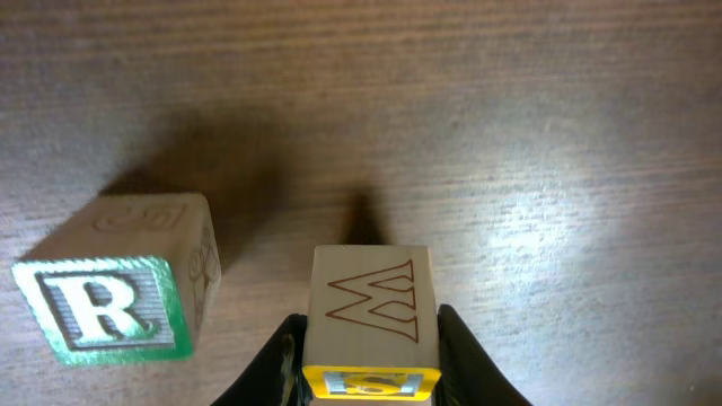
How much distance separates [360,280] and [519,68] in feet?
0.223

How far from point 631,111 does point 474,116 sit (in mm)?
47

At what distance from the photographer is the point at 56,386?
0.127 m

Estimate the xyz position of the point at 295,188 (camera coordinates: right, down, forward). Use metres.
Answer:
(-0.019, -0.004, 0.103)

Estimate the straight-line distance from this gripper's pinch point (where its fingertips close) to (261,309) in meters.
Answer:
0.042

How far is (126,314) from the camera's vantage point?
7.9 cm

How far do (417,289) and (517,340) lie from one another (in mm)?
79

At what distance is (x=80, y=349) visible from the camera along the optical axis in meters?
0.082

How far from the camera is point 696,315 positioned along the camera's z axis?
0.147 metres

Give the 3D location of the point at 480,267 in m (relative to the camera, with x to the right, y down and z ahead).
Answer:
(0.040, 0.022, 0.124)

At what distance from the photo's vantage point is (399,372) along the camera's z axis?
7.7cm

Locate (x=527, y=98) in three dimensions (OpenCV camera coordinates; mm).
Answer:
(45, -28, 98)

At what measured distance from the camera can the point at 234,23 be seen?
3.25 inches

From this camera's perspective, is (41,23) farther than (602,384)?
No

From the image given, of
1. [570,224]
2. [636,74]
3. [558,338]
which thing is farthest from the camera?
[558,338]

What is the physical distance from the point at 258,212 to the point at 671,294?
0.515 ft

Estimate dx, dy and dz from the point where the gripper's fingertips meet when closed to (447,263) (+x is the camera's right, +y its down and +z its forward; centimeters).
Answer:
(2.9, -1.4, 2.6)

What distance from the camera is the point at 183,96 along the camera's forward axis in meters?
0.089

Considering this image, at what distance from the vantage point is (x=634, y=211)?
0.120 meters

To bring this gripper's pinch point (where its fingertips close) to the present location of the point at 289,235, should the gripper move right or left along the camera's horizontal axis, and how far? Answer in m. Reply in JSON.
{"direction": "left", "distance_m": 0.021}

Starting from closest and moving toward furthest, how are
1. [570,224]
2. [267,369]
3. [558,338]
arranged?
[267,369], [570,224], [558,338]

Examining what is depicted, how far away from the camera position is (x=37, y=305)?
0.076m

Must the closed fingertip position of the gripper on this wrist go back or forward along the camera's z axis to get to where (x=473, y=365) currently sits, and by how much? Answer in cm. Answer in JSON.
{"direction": "back", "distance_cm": 2.9}

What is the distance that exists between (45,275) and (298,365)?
54mm

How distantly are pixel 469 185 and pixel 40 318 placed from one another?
11.0 centimetres

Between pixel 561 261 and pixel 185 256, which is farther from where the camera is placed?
pixel 561 261

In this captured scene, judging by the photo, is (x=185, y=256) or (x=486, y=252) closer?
(x=185, y=256)
